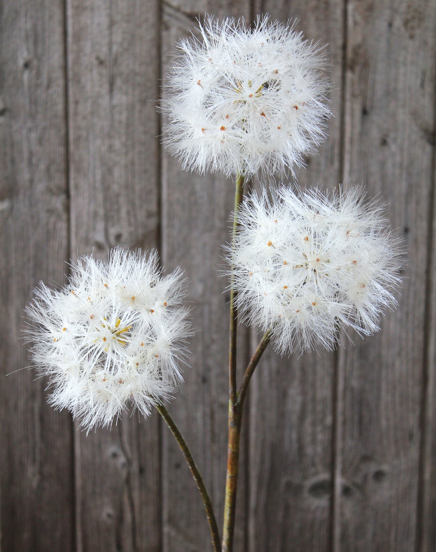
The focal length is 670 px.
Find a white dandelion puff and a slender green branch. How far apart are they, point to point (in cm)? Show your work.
White dandelion puff: pixel (109, 335), depth ≈ 39.4 cm
Slender green branch: pixel (234, 297), depth ≈ 41.9 cm
Difference across the image ≈ 7.7 cm
Depth difference = 41.9 - 39.4 = 2.5 cm
Distance = √(difference across the image² + depth difference²) = √(7.7² + 2.5²) = 8.1 cm
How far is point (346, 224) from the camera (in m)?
0.396
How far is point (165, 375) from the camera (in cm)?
41.1
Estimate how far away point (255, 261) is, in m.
0.398
